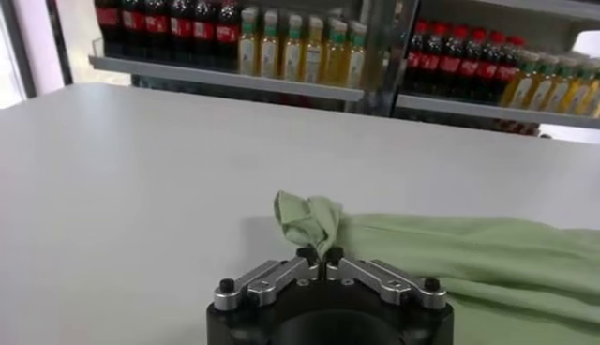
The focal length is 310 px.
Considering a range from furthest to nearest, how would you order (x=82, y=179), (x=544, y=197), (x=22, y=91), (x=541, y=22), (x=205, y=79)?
1. (x=22, y=91)
2. (x=541, y=22)
3. (x=205, y=79)
4. (x=544, y=197)
5. (x=82, y=179)

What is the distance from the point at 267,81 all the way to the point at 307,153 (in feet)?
2.284

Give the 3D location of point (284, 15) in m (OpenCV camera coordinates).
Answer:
(-0.061, -0.533, 1.022)

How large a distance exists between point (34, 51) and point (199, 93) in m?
0.996

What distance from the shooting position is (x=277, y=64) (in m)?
1.037

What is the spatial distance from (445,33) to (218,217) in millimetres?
1091

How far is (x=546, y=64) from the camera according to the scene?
1.081m

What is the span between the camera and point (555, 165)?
489 mm

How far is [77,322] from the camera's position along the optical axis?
175 millimetres

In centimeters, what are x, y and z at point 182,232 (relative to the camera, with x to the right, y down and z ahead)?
(-9.7, 4.6, 24.8)

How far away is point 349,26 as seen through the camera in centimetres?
103.8

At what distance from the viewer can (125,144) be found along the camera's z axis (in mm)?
352

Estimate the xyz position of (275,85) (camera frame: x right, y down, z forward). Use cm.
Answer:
(-9.3, -30.1, 103.5)

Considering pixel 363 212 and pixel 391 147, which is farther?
pixel 391 147

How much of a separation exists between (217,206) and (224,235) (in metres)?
0.040

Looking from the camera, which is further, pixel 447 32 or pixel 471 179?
pixel 447 32

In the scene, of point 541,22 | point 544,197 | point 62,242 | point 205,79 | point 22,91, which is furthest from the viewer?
point 22,91

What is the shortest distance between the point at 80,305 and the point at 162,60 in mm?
991

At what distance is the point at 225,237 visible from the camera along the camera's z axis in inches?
9.83

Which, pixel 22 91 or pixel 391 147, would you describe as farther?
pixel 22 91

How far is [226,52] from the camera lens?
100.4cm

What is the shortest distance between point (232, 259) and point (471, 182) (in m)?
0.322

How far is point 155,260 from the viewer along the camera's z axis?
0.721ft
